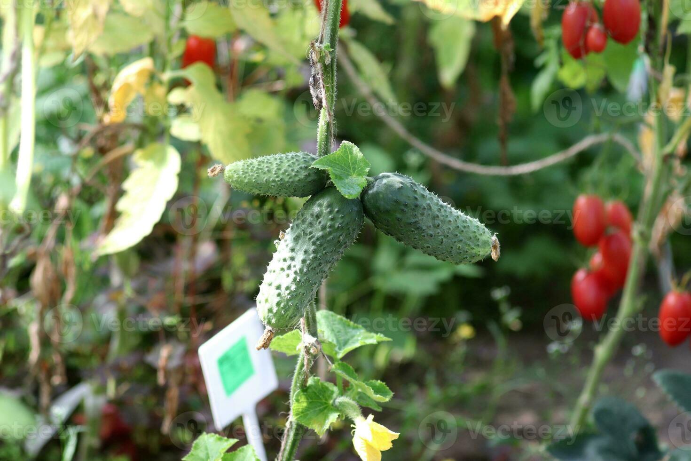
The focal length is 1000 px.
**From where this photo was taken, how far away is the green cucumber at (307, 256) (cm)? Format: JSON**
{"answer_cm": 52.8}

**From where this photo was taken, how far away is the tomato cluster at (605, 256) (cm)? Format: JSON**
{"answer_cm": 88.4}

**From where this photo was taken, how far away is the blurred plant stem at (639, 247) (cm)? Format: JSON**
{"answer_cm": 82.8}

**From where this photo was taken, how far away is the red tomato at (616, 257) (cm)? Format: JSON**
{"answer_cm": 88.0}

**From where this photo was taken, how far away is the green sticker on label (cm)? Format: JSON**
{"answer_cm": 68.2}

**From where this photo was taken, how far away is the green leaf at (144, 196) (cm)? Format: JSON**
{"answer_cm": 72.1}

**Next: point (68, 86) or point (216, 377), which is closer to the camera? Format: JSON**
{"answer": "point (216, 377)"}

